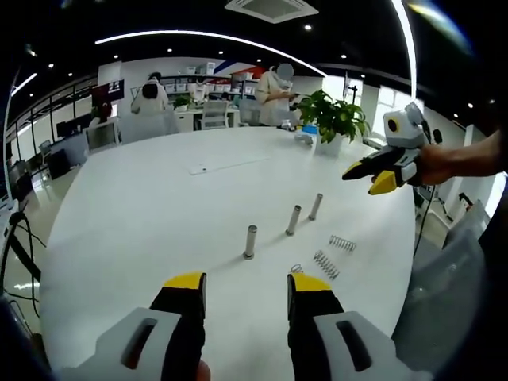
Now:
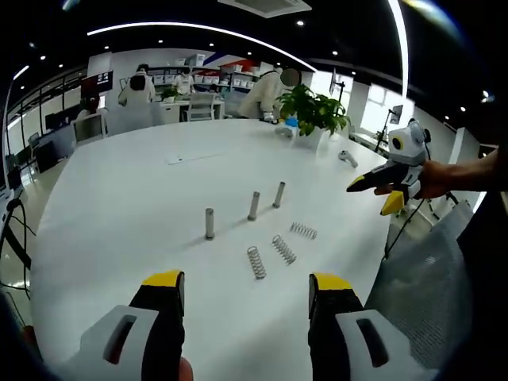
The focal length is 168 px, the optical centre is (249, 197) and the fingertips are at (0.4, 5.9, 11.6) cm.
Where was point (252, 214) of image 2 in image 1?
[290, 229]
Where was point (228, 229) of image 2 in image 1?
[266, 246]
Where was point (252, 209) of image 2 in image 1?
[291, 223]
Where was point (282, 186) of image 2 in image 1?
[319, 198]
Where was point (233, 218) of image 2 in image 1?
[270, 233]
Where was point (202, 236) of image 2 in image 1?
[241, 255]
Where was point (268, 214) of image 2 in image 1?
[305, 228]
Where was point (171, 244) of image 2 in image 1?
[205, 264]
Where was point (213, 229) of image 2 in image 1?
[253, 247]
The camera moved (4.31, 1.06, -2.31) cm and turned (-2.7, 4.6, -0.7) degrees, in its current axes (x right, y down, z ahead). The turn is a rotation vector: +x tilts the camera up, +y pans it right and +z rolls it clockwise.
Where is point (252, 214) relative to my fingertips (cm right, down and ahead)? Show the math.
In image 1: (290, 229)
Lens distortion: too large to triangulate
Estimated depth ≈ 31.3 cm
Right of the camera ≈ 0.4 cm
Down from the camera ≈ 3.2 cm
From the fingertips = (right, down, depth) - fingertips = (0.4, 3.2, 31.3) - (0.4, 5.9, 11.6) = (0.0, -2.7, 19.7) cm
Is that point where the fingertips would close? no
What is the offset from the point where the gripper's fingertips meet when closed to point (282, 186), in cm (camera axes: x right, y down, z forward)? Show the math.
In image 1: (319, 198)
Lens distortion: too large to triangulate
Estimated depth ≈ 33.6 cm
Right of the camera = (x - centre x) · depth / focal length = (282 - 249) · 33.6 / 168 = 6.6 cm
Down from the camera = (y - centre y) · depth / focal length = (186 - 197) · 33.6 / 168 = -2.2 cm
From the fingertips = (right, down, depth) - fingertips = (6.6, -2.2, 33.6) - (0.4, 5.9, 11.6) = (6.2, -8.1, 22.0) cm
Is that point where the fingertips would close? no
